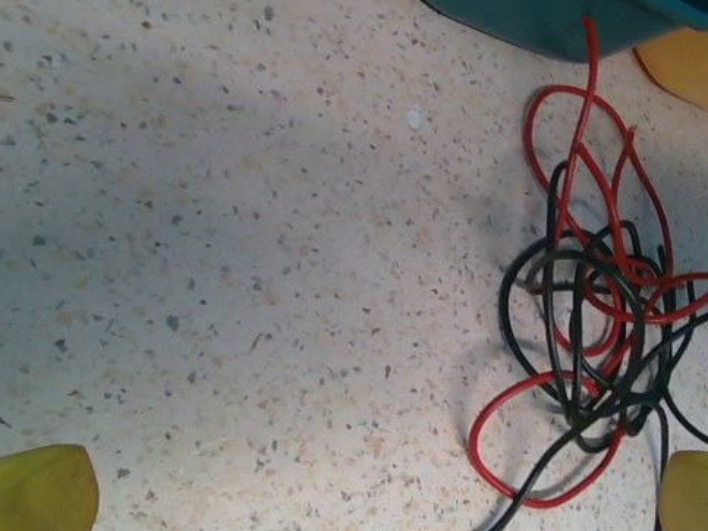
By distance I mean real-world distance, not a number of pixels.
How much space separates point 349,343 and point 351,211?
44mm

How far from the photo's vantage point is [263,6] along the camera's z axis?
187mm

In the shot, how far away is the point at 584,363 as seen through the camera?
0.233m

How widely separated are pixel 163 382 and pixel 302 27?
12.4 centimetres

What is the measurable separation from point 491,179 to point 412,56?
5.8cm

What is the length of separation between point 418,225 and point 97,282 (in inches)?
4.32

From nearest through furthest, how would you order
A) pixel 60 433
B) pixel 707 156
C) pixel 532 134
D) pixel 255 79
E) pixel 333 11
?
pixel 60 433 → pixel 255 79 → pixel 333 11 → pixel 532 134 → pixel 707 156

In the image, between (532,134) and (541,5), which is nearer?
(541,5)

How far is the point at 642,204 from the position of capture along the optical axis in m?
0.292

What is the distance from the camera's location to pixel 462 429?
205mm

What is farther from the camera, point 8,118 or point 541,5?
point 541,5

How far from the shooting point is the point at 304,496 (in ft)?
0.555

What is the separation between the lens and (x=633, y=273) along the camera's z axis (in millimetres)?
249

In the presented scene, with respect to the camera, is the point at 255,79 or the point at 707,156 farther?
the point at 707,156

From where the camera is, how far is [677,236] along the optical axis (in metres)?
0.306

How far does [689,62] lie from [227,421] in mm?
283

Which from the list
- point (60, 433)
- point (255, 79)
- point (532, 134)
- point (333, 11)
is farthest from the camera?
point (532, 134)

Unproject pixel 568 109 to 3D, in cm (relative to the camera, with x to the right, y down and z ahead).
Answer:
(10.2, -7.4, 26.9)

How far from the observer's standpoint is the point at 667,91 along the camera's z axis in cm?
32.3

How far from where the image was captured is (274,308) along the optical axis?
17.3 cm

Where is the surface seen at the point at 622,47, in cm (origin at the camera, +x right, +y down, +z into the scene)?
(11.6, -9.4, 24.4)

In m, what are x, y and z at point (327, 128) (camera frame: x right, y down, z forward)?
(-0.009, -0.046, 0.193)
